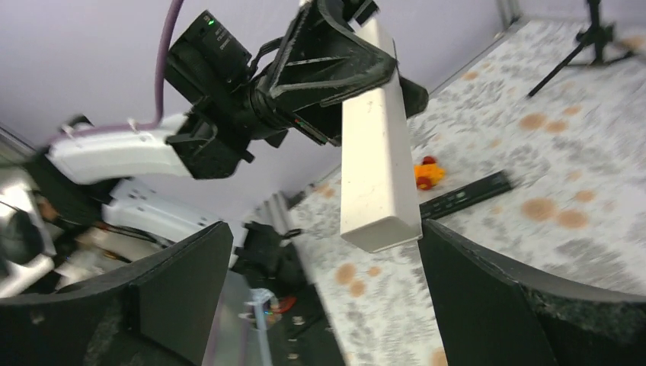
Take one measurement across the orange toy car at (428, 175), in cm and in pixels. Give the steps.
True span ≈ 4.7 cm
Endpoints: (418, 164), (436, 184)
Span in the image = √((436 - 418)² + (184 - 164)²) = 27 px
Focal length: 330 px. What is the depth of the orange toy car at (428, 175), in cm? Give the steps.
Distance from the camera = focal length · true span / span in the image = 330 · 4.7 / 27 = 57.4 cm
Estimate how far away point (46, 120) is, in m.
0.635
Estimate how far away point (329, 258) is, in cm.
60.4
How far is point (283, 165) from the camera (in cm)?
83.5
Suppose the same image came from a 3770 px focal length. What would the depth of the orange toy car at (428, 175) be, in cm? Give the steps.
Distance from the camera = focal length · true span / span in the image = 3770 · 4.7 / 27 = 656.3 cm
